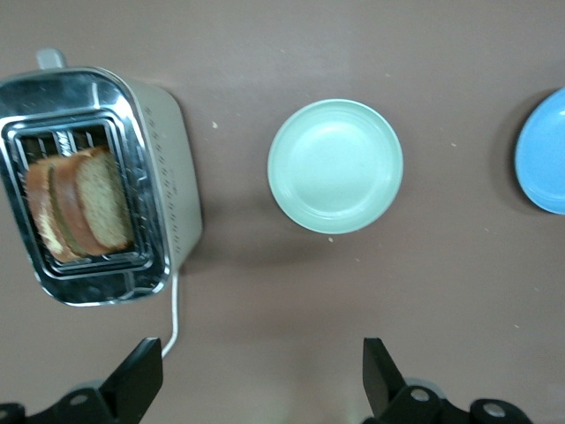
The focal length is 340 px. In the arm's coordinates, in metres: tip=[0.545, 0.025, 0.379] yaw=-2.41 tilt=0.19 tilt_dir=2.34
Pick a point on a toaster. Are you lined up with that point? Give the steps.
Toaster: pixel (59, 109)
Spot straight below the gripper: (276, 191)
Gap right in the picture ~ -0.202 m
Gap up in the picture ~ 0.117 m
Picture right, in the arm's axes = (cos(yaw), sin(yaw)) = (cos(-2.41), sin(-2.41)) = (-0.744, -0.668)
Picture up, in the arm's axes = (-sin(yaw), cos(yaw)) = (0.668, -0.744)
Move = gap right * picture right + gap up * picture up = -0.202 * (-0.744, -0.668) + 0.117 * (0.668, -0.744) = (0.228, 0.048) m
Target = tip + move = (0.545, 0.025) + (0.228, 0.048) = (0.773, 0.073) m
Length of the move = sqrt(0.228**2 + 0.048**2) = 0.233 m
Lined up (within 0.02 m)? 0.233 >= 0.02, so no
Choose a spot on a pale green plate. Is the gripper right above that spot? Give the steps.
Pale green plate: pixel (334, 170)
Spot straight below the gripper: (276, 191)
Gap right in the picture ~ 0.088 m
Gap up in the picture ~ 0.027 m
Picture right, in the arm's axes = (cos(yaw), sin(yaw)) = (cos(-2.41), sin(-2.41)) = (-0.744, -0.668)
Picture up, in the arm's axes = (-sin(yaw), cos(yaw)) = (0.668, -0.744)
Move = gap right * picture right + gap up * picture up = 0.088 * (-0.744, -0.668) + 0.027 * (0.668, -0.744) = (-0.047, -0.079) m
Target = tip + move = (0.545, 0.025) + (-0.047, -0.079) = (0.498, -0.054) m
Length of the move = sqrt((-0.047)**2 + (-0.079)**2) = 0.092 m
Lined up (within 0.02 m)? 0.092 >= 0.02, so no
